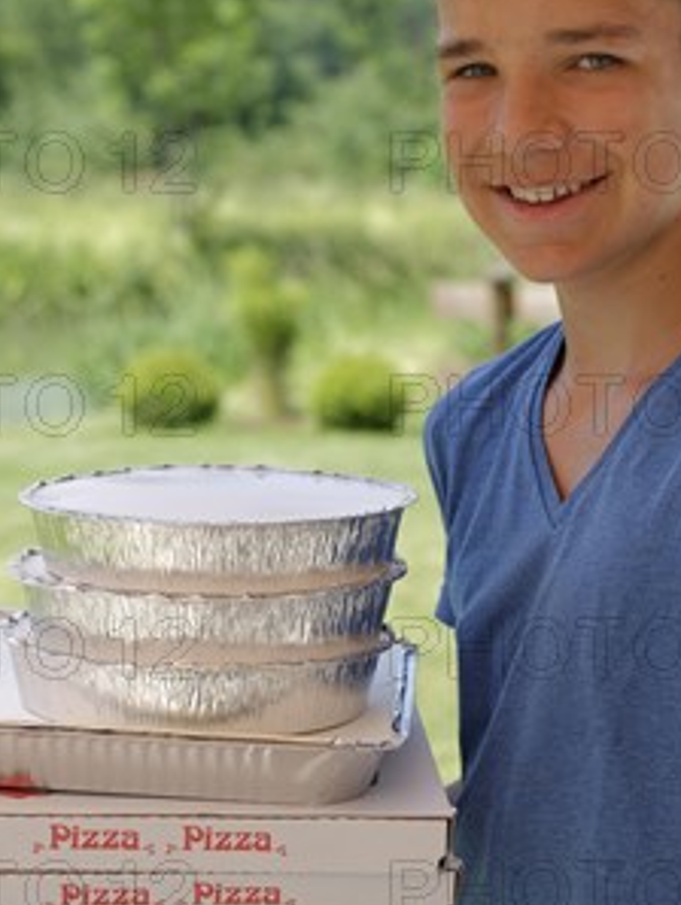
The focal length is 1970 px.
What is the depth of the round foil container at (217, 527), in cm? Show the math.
Endpoints: (20, 502), (413, 502)
Actual size ≈ 19.2 cm
Size in pixels = 413 − 20 = 393 px
Distance = focal length × actual size / size in pixels = 1970 × 19.2 / 393 = 96.2 cm
